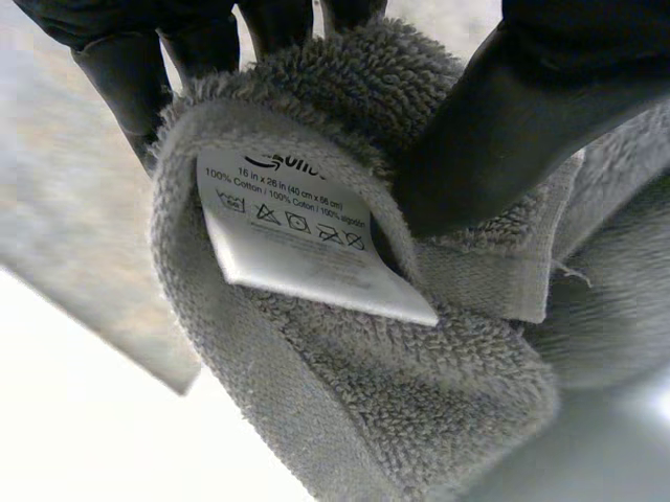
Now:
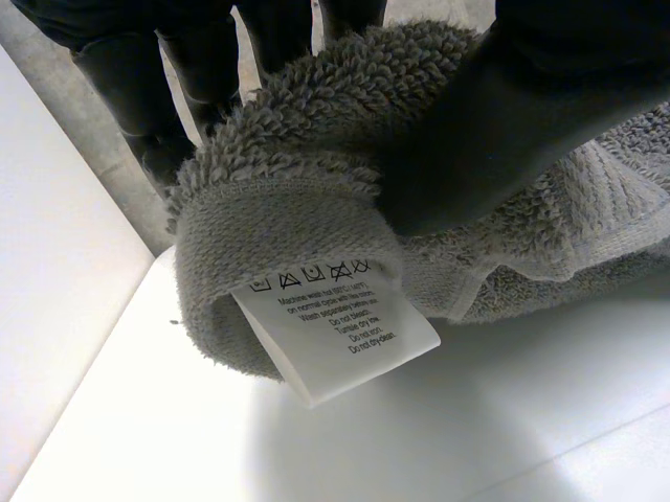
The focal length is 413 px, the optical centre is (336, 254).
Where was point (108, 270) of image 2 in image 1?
[144, 429]
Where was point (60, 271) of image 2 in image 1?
[101, 450]
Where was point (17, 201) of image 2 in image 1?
[50, 402]
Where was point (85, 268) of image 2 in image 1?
[123, 437]
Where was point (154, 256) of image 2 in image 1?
[182, 396]
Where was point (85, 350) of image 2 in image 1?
out of view
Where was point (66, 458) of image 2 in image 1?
out of view
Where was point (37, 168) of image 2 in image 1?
[59, 364]
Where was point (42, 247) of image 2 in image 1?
[81, 435]
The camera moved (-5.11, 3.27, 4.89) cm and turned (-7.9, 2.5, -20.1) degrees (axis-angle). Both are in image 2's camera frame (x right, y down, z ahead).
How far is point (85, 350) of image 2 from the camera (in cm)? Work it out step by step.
Match in image 1: out of view, so can't triangulate
Estimated depth ≈ 38.4 cm
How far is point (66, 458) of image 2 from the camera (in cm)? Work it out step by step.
Match in image 1: out of view, so can't triangulate
Estimated depth ≈ 27.0 cm
